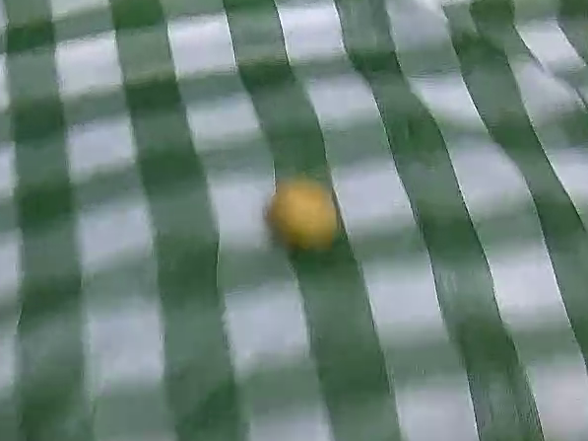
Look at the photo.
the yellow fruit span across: 1.2 inches.
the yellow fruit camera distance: 12.3 inches.
